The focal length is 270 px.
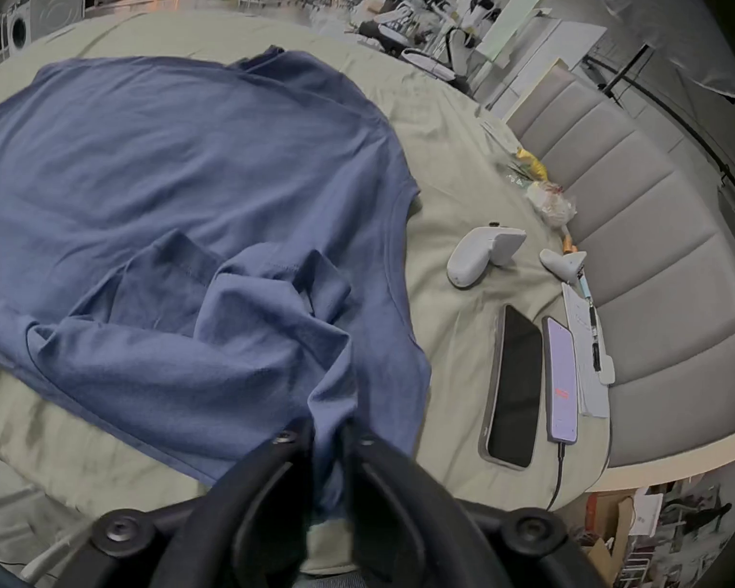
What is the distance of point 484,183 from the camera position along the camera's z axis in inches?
16.32

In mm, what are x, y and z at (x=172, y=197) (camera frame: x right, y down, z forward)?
(-151, -79, 169)

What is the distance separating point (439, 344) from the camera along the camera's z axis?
22.4 cm

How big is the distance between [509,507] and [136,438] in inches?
11.78

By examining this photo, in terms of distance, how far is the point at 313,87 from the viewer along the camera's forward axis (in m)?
0.299

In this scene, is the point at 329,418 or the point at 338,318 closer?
the point at 329,418

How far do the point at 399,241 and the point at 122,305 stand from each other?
228 mm

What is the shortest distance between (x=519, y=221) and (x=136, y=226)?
509 millimetres

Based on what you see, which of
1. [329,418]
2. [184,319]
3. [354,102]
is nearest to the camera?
[329,418]

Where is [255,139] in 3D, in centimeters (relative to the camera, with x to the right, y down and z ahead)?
(-11.0, -16.0, 23.5)

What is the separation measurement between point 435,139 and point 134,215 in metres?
0.441

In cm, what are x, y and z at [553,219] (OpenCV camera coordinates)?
(37.4, -14.8, 45.6)

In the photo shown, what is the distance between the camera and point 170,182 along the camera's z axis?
0.173 meters

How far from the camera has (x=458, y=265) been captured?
26.4 centimetres

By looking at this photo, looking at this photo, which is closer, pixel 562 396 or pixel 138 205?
pixel 138 205

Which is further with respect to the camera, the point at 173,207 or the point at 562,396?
the point at 562,396

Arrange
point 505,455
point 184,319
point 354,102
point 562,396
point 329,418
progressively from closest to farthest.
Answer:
point 329,418 < point 184,319 < point 505,455 < point 562,396 < point 354,102

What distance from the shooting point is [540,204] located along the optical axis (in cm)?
46.8

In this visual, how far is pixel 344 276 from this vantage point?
186 millimetres

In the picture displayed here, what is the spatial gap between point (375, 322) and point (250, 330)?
0.094m

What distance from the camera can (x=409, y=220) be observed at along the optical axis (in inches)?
10.88

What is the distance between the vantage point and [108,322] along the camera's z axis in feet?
0.381

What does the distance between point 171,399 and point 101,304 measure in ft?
0.290
